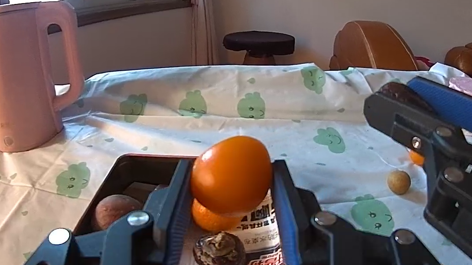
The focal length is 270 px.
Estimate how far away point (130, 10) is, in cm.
154.4
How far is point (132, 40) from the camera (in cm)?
161.2
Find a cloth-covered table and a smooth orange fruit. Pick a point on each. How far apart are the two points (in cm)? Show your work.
Cloth-covered table: at (221, 107), depth ≈ 42.3 cm
Smooth orange fruit: at (230, 182), depth ≈ 10.0 cm
Offset across the image ≈ 2.5 cm
Depth offset = 42.3 - 10.0 = 32.3 cm
Straight-line distance = sqrt(offset across the image^2 + depth offset^2) = sqrt(2.5^2 + 32.3^2) = 32.4 cm
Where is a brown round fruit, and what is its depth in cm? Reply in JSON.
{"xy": [111, 208], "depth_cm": 17.5}
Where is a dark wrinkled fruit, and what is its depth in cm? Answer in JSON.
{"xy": [218, 252], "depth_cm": 17.1}
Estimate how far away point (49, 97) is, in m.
0.346
